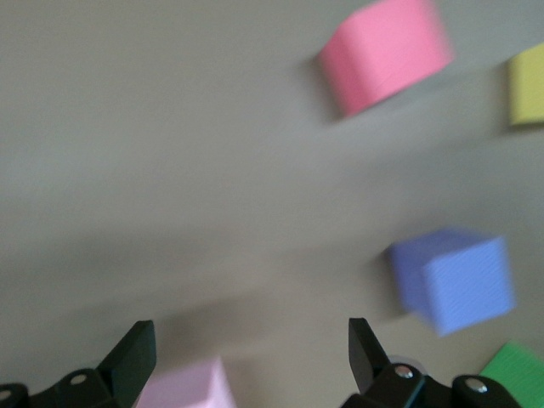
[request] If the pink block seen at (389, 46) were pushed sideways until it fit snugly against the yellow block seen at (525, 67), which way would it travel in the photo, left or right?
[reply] right
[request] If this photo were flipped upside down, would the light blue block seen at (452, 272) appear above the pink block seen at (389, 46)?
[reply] yes
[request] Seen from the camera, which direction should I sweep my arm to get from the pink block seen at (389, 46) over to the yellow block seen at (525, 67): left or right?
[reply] right
